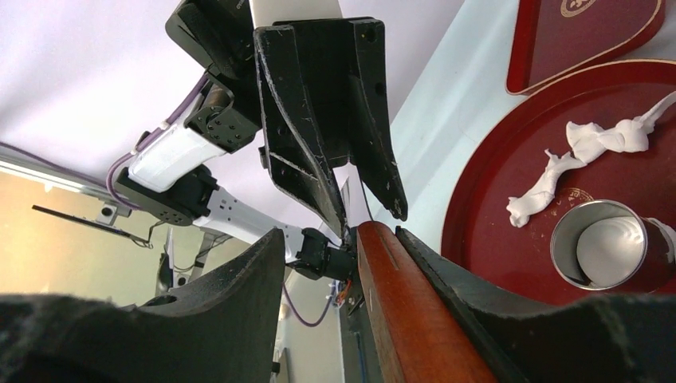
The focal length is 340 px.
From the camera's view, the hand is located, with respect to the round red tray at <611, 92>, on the left.
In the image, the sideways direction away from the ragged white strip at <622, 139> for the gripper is left.
